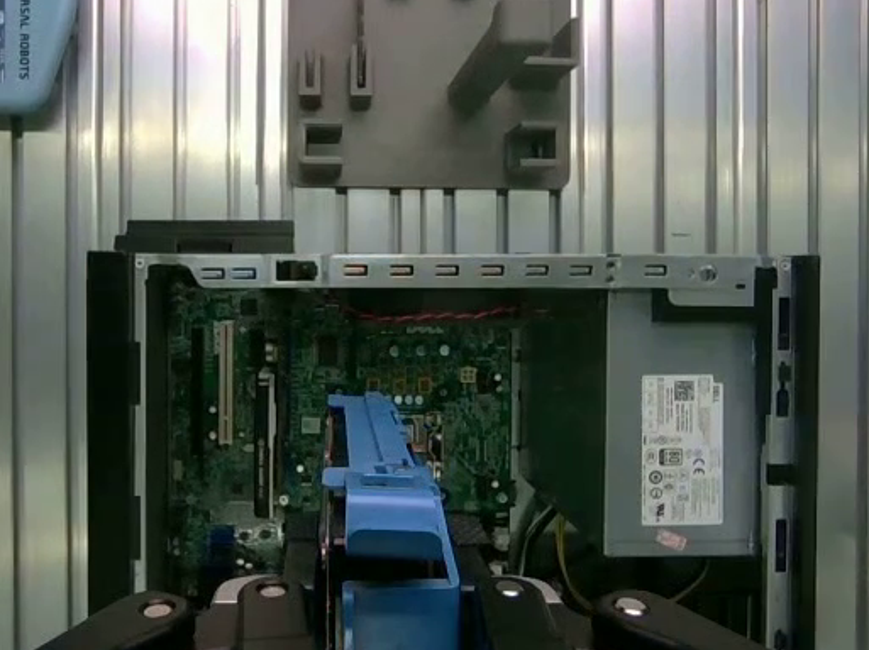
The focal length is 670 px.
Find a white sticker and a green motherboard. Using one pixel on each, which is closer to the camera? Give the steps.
White sticker: at (683, 405), depth ~ 34.5 cm
Green motherboard: at (227, 490), depth ~ 48.0 cm
Comparison: 34.5 < 48.0
Closer to the camera: white sticker
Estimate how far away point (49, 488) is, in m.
0.496
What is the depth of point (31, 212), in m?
0.496
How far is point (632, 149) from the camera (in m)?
0.502
